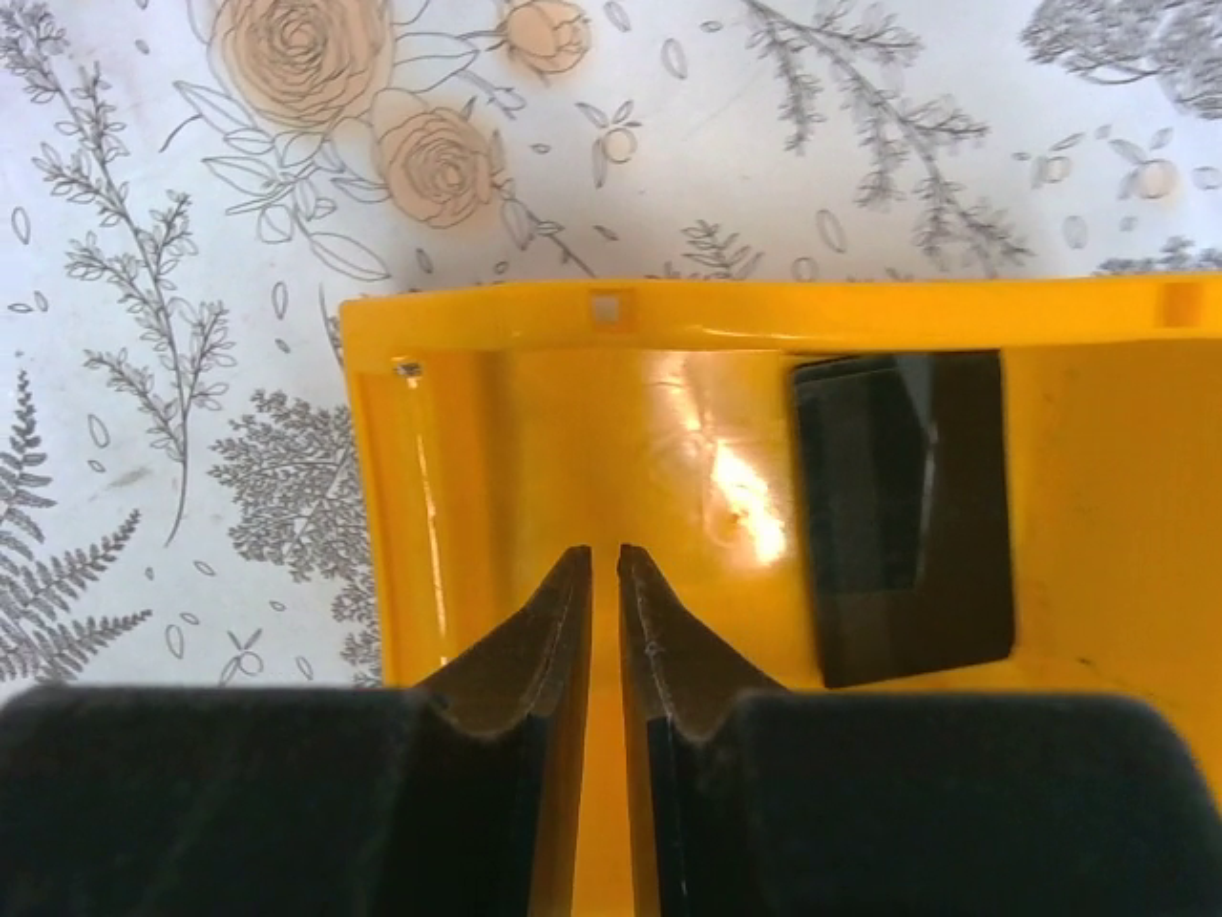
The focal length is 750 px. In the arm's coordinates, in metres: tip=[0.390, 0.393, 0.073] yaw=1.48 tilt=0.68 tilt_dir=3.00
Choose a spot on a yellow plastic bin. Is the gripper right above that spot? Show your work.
Yellow plastic bin: pixel (541, 419)
Where the gripper would land: (599, 509)
Offset right in the image: about -0.015 m
Offset up in the image: about 0.024 m
Image right, in the arm's axes = (cos(yaw), sin(yaw)) = (cos(1.48), sin(1.48)) = (0.091, 0.996)
Image up, in the arm's axes = (-sin(yaw), cos(yaw)) = (-0.996, 0.091)
Move = offset right * image right + offset up * image up = -0.015 * (0.091, 0.996) + 0.024 * (-0.996, 0.091) = (-0.025, -0.013) m
Target = tip + move = (0.390, 0.393) + (-0.025, -0.013) = (0.365, 0.380) m
Distance to move = sqrt((-0.025)^2 + (-0.013)^2) = 0.028 m
Lined up (within 0.02 m)? 0.028 >= 0.02, so no
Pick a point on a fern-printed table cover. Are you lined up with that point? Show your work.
Fern-printed table cover: pixel (226, 167)
Where the gripper would land: (599, 509)
Offset right in the image: about -0.089 m
Offset up in the image: about 0.084 m
Image right, in the arm's axes = (cos(yaw), sin(yaw)) = (cos(1.48), sin(1.48)) = (0.091, 0.996)
Image up, in the arm's axes = (-sin(yaw), cos(yaw)) = (-0.996, 0.091)
Move = offset right * image right + offset up * image up = -0.089 * (0.091, 0.996) + 0.084 * (-0.996, 0.091) = (-0.092, -0.081) m
Target = tip + move = (0.390, 0.393) + (-0.092, -0.081) = (0.298, 0.312) m
Distance to move = sqrt((-0.092)^2 + (-0.081)^2) = 0.123 m
Lined up (within 0.02 m)? 0.123 >= 0.02, so no
